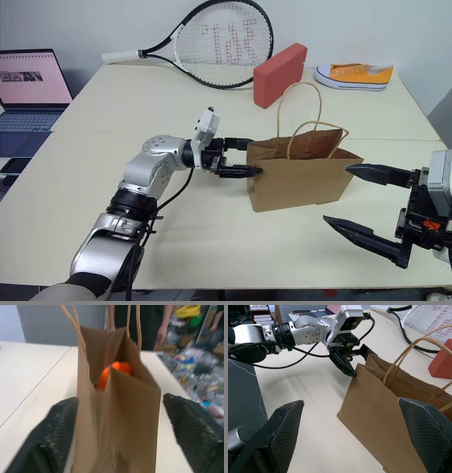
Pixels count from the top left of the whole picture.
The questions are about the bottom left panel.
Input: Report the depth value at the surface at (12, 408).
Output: 11.7in.
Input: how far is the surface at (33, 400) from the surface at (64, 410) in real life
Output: 11.7in.
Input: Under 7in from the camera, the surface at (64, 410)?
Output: Yes.
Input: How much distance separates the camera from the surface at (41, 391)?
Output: 13.9in.
